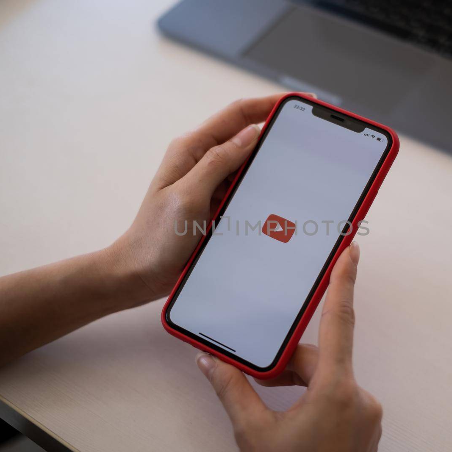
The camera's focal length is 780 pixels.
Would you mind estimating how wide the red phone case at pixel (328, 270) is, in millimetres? 71
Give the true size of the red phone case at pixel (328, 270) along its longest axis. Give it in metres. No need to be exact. 0.15
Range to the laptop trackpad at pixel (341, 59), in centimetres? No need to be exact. 57
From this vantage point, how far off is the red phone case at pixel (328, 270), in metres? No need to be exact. 0.43
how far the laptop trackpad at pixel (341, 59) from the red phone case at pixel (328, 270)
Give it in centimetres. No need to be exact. 20
